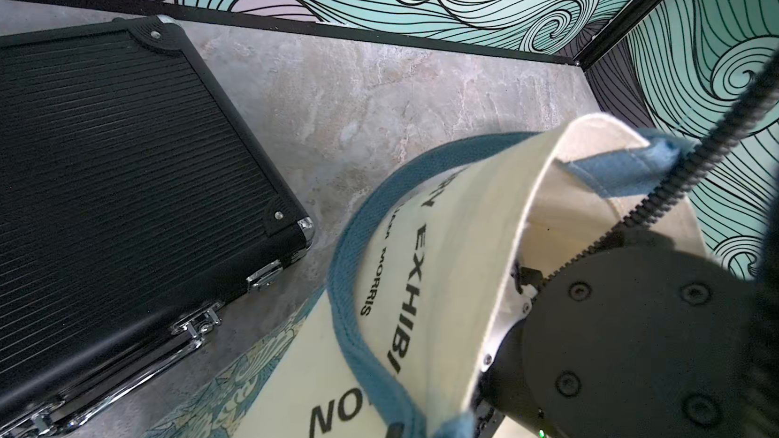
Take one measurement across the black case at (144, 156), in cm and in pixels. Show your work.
Real size ≈ 24.8 cm
Opposite edges: (144, 18), (144, 373)
Size in pixels = 373 - 18 = 355 px
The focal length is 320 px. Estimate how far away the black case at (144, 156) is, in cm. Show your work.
Distance = focal length · real size / size in pixels = 320 · 24.8 / 355 = 22.4 cm
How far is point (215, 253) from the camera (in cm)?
22.1
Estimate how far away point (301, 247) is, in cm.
25.7
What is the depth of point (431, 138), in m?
0.43
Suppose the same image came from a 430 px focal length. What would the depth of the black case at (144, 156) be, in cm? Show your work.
Distance = focal length · real size / size in pixels = 430 · 24.8 / 355 = 30.0 cm
